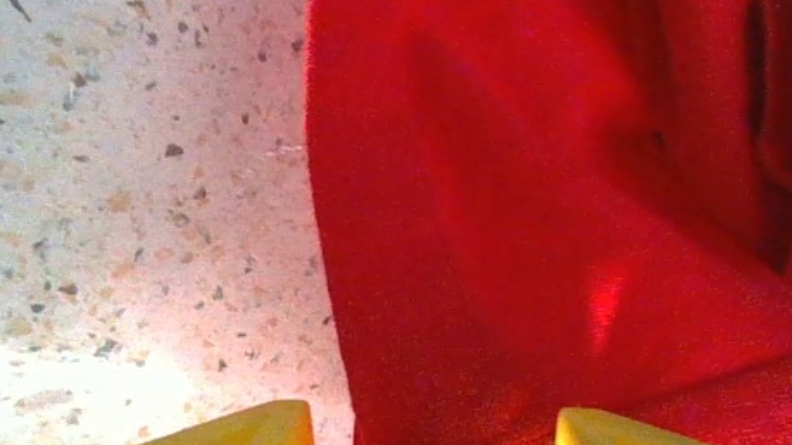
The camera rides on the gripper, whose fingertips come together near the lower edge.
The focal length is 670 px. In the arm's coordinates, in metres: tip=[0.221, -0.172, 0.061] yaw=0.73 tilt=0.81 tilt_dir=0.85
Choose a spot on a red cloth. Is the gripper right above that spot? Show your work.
Red cloth: pixel (687, 161)
Going straight down, the gripper lands at: (238, 305)
Error right in the picture ≈ 0.070 m
Error up in the picture ≈ 0.023 m
Picture right, in the arm's axes = (cos(yaw), sin(yaw)) = (cos(0.73), sin(0.73)) = (0.745, 0.667)
Picture up, in the arm's axes = (-sin(yaw), cos(yaw)) = (-0.667, 0.745)
Move = error right × picture right + error up × picture up = 0.070 × (0.745, 0.667) + 0.023 × (-0.667, 0.745) = (0.037, 0.064) m
Goal = tip + move = (0.221, -0.172) + (0.037, 0.064) = (0.258, -0.108) m
Length of the move = √(0.037² + 0.064²) = 0.074 m
Lined up (within 0.02 m)? 0.074 ≥ 0.02, so no
